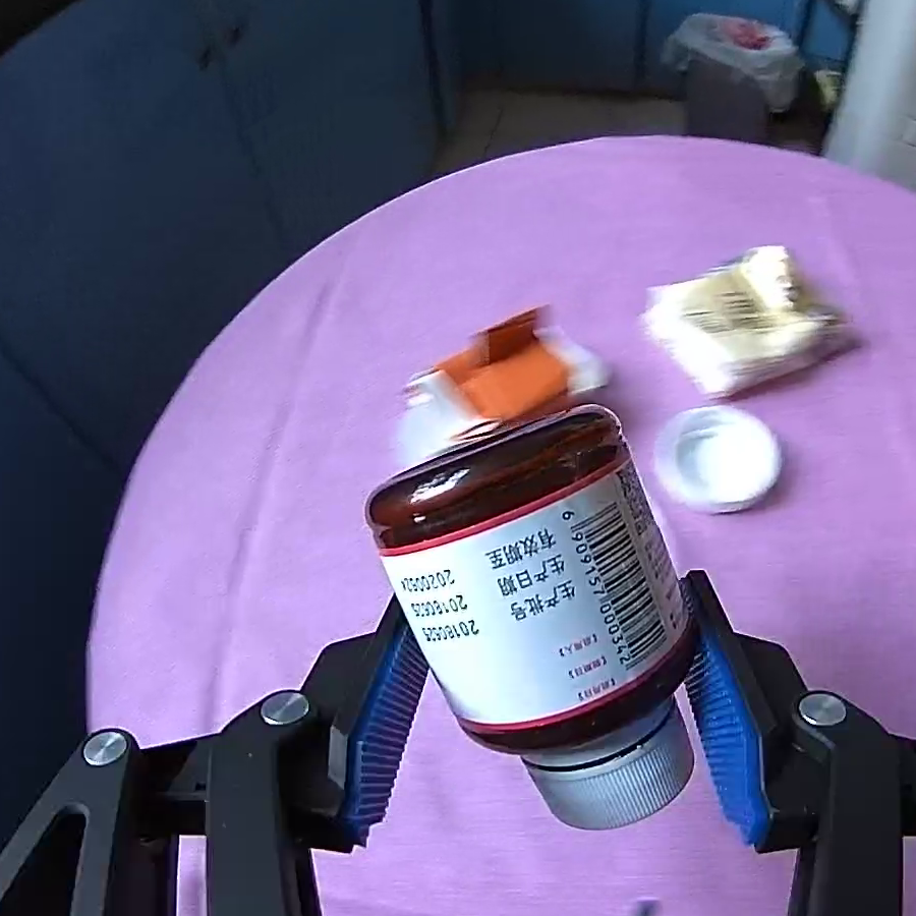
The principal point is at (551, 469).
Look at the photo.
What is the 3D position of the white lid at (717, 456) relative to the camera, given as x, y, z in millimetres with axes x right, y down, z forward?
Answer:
(63, 5, 235)
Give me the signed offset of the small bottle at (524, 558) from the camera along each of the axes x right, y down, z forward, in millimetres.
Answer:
(-4, 15, 83)
